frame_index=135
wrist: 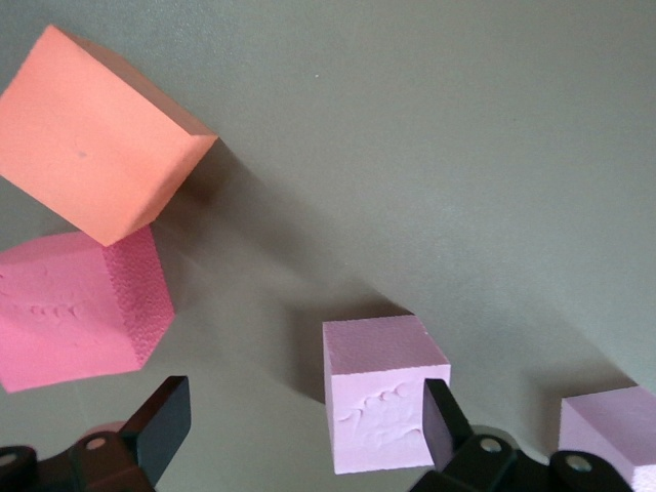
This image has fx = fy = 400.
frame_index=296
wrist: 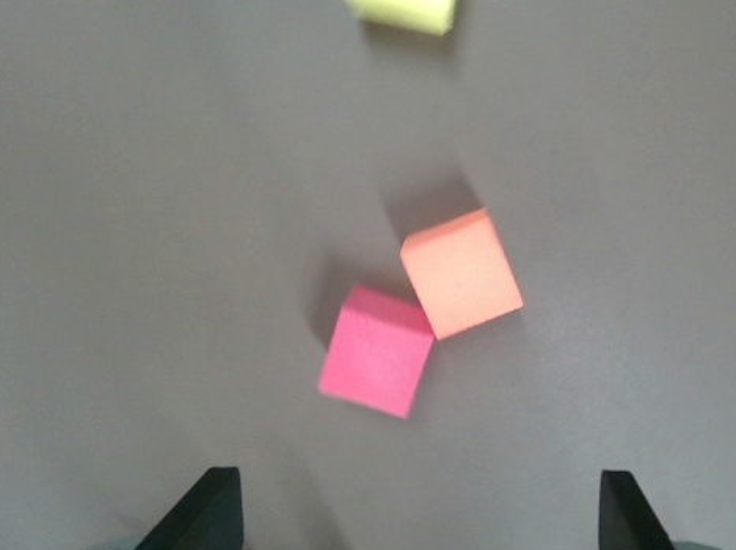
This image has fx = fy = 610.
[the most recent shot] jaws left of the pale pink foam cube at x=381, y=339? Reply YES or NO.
NO
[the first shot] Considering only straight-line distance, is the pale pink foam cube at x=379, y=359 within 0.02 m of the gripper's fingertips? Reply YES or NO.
NO
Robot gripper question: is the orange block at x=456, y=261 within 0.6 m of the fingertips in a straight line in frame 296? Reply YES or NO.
YES
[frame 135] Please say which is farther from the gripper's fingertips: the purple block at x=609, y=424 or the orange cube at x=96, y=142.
purple block
